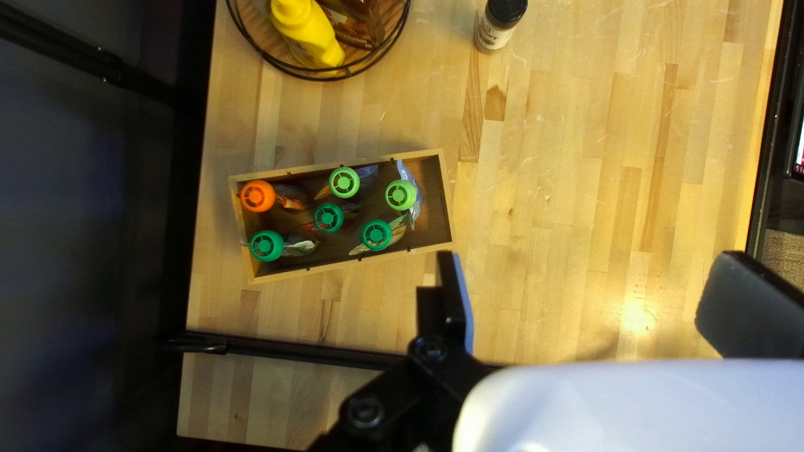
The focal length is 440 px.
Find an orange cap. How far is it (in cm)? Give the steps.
Position in the image: (258, 195)
Edge pixels: (245, 184), (269, 208)
Apparent span = sqrt((269 - 245)^2 + (208 - 184)^2) = 34 px
Physical span ≈ 3.4 cm
Distance from the camera = focal length * physical span / apparent span = 440 * 3.4 / 34 = 44.0 cm
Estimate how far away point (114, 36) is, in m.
0.651
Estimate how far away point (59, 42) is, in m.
0.548
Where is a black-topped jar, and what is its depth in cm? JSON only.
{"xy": [498, 25], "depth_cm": 51.0}
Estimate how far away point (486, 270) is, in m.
0.618
